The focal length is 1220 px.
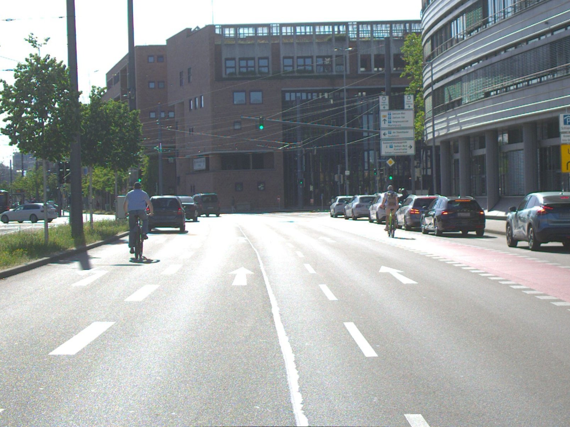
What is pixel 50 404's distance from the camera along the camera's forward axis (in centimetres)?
909

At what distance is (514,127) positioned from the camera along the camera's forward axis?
59705mm

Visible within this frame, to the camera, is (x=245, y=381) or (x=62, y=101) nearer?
(x=245, y=381)

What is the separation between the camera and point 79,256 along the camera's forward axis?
2891 cm

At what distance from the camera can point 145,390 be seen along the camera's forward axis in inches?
383

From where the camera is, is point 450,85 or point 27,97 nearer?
point 27,97

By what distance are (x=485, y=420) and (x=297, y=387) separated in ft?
6.30

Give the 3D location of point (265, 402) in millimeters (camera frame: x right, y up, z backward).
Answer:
(-144, -1408, -9136)

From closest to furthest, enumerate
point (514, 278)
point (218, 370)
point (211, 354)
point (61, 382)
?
point (61, 382) < point (218, 370) < point (211, 354) < point (514, 278)

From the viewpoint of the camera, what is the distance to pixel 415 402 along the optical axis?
30.1ft

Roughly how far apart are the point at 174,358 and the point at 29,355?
1.44 meters

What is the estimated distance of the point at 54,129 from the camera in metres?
35.6

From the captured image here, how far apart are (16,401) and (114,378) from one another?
1300mm

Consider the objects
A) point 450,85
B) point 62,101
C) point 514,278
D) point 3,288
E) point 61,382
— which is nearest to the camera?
point 61,382

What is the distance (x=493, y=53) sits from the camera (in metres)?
58.7

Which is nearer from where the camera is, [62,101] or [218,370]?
[218,370]

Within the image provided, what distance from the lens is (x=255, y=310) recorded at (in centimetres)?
1605

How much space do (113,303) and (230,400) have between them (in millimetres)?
8185

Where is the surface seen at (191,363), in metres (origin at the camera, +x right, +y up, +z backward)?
(-0.86, -1.38, -11.24)

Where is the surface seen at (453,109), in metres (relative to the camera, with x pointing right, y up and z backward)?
(9.53, 5.86, -68.98)

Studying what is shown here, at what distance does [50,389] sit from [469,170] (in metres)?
62.3

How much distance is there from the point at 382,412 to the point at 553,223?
74.9ft

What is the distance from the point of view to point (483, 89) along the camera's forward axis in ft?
198
